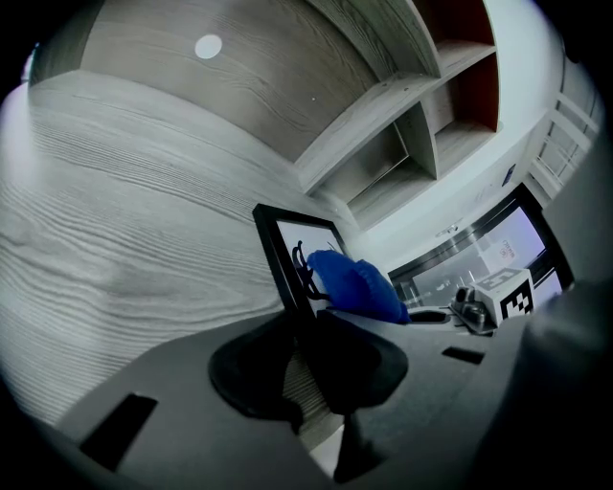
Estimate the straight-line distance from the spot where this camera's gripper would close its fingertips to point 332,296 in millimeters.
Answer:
23

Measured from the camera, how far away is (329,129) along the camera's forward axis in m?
0.266

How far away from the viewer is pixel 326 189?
1.343 ft

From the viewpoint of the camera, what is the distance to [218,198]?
119mm

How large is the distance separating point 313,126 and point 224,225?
1.009ft

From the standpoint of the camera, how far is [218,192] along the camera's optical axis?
12.3cm

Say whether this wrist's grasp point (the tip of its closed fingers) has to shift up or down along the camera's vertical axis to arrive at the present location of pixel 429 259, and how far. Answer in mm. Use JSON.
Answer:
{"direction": "down", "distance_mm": 142}

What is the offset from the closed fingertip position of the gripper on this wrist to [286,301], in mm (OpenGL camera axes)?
(-24, 6, -2)

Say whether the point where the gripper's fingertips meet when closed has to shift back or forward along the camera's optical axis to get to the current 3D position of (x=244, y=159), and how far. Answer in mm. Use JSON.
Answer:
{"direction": "forward", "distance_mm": 76}

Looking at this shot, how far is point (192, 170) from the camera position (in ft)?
0.360

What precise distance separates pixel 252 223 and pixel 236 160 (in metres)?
0.110

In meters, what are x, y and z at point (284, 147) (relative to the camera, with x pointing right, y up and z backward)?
(-0.050, 0.223, -0.300)

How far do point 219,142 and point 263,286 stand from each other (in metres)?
0.211

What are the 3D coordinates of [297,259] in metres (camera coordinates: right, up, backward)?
(-0.009, -0.016, -0.136)

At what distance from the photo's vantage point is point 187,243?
8.1 cm

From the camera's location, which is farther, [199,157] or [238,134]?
[238,134]

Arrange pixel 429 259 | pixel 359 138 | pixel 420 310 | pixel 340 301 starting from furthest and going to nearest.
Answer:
1. pixel 429 259
2. pixel 359 138
3. pixel 420 310
4. pixel 340 301

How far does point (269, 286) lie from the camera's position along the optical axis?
111mm

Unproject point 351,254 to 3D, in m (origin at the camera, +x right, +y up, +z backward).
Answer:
(0.084, -0.021, -0.267)

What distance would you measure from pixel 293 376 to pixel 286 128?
1.302 ft

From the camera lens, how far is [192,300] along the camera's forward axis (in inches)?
2.63

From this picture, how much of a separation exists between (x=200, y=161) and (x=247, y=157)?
0.290 feet

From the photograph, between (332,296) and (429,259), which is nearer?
(332,296)

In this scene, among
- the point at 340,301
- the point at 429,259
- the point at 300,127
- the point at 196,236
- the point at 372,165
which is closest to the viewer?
the point at 196,236

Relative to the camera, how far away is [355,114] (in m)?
0.219

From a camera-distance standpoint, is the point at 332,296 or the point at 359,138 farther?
the point at 359,138

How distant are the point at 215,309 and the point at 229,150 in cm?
20.4
